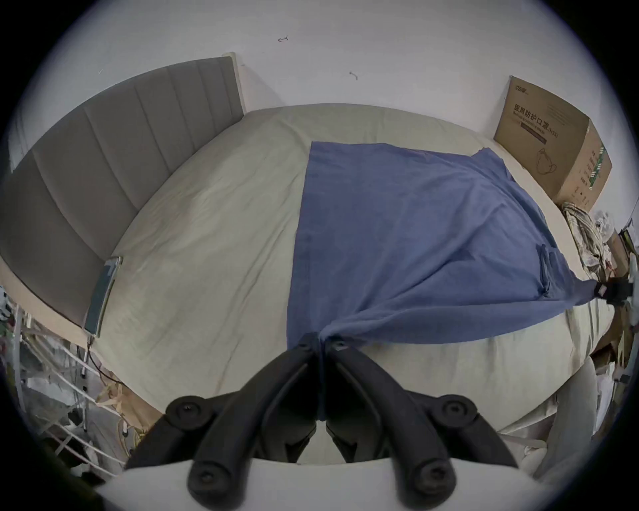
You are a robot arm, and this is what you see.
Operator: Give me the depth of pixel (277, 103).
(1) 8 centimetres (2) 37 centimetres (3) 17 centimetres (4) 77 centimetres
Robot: (4)
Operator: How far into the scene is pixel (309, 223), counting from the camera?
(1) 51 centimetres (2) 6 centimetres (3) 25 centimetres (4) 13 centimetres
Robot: (3)
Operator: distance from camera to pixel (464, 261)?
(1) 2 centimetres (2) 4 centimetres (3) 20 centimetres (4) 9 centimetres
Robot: (3)
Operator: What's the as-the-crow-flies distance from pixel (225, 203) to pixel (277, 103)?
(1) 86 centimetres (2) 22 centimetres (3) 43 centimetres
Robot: (1)
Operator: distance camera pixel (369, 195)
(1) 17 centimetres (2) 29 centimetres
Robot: (2)
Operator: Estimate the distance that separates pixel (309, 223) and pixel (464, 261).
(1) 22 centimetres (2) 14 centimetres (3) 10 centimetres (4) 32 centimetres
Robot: (1)
